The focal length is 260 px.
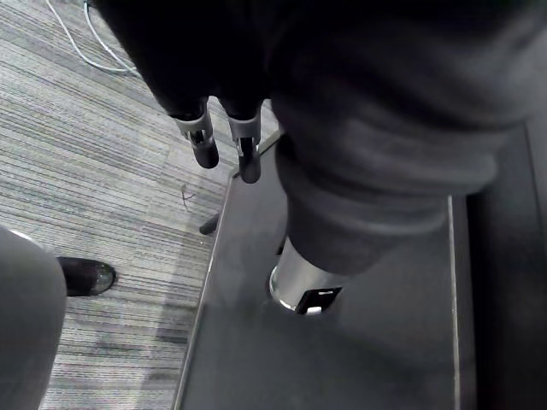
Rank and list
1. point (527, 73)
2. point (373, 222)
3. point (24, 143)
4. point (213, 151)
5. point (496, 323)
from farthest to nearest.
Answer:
1. point (24, 143)
2. point (213, 151)
3. point (496, 323)
4. point (373, 222)
5. point (527, 73)

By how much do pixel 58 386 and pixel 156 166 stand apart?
0.452 metres

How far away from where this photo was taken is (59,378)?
0.456 metres

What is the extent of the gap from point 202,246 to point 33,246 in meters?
0.486

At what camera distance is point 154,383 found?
1.747 ft

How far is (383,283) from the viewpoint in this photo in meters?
0.149

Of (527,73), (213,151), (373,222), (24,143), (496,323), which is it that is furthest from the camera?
(24,143)

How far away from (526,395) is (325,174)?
104mm

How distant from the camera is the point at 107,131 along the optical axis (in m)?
0.565

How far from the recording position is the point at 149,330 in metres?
0.544

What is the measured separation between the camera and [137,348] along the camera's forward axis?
52.7 cm

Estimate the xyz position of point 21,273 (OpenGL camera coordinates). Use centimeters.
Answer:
(-13.3, -3.0, -13.3)

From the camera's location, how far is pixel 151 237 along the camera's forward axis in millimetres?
575

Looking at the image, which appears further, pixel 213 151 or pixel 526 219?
pixel 213 151

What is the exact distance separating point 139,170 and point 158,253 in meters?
0.192

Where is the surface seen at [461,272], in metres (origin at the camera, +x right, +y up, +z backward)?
(0.081, -0.025, -0.116)

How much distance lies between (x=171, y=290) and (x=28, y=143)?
39.5cm

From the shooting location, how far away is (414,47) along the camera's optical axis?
4.3cm

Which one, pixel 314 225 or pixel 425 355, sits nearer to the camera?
pixel 314 225

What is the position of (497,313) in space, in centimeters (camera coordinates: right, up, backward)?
(8.4, -3.7, -10.0)

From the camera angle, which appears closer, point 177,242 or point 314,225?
point 314,225

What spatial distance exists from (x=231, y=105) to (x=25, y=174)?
1.923 feet

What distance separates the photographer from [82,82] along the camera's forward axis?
559 mm
